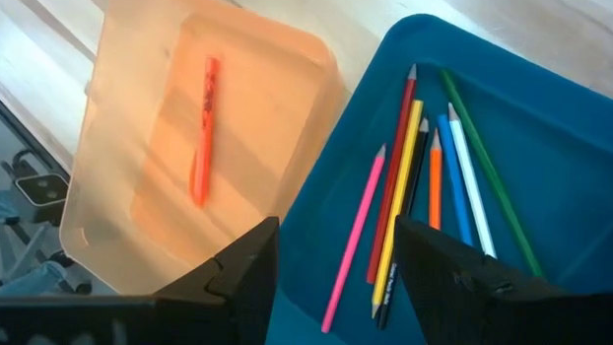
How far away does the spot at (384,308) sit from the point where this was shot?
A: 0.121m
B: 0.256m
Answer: B
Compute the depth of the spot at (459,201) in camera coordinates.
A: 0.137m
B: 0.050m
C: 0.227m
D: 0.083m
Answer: C
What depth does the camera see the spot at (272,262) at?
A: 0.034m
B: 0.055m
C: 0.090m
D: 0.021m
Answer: C
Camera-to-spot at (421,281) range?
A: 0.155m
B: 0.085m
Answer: B
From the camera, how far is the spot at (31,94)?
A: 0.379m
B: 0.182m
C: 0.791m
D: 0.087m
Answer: A
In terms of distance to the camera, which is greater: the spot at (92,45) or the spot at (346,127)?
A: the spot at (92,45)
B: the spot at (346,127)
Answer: A
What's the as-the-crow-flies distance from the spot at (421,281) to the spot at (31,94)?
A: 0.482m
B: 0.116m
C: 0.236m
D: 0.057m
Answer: A
